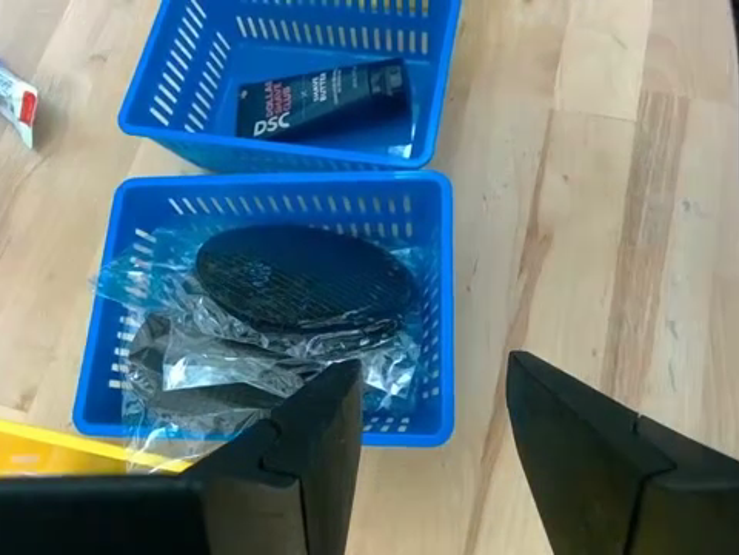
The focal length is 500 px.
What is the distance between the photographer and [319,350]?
188 millimetres

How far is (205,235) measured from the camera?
0.239m

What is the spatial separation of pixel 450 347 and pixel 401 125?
146 mm

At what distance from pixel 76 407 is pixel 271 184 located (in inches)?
4.73

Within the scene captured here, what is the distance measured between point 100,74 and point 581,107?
0.298 meters

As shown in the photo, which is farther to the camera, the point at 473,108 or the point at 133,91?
the point at 473,108

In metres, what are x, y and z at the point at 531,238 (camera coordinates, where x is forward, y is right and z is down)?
(0.259, 0.085, -0.021)

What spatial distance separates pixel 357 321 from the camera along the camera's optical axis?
197 millimetres

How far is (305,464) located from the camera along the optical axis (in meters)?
0.062

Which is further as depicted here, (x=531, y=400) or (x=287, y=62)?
(x=287, y=62)

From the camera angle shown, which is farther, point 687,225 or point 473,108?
point 473,108

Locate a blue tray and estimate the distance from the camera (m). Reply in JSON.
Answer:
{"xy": [419, 333], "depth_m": 0.206}

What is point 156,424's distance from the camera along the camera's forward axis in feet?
0.610

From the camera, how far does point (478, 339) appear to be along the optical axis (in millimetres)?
247

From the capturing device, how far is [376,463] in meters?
0.237

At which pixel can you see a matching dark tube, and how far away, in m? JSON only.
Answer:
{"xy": [321, 100], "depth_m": 0.274}

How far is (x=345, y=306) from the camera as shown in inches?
7.83

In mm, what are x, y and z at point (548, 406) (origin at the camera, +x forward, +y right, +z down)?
(82, 30, 22)

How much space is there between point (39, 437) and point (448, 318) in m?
0.171
